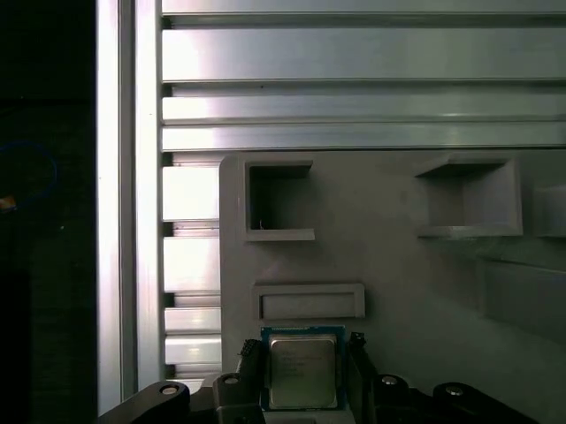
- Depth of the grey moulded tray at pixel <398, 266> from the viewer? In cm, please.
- roughly 19cm
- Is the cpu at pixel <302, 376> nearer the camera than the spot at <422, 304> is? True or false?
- true
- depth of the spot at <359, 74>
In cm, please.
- roughly 20cm
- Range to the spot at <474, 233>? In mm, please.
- roughly 156mm
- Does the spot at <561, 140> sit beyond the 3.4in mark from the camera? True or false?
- true
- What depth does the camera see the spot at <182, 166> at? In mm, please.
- roughly 204mm
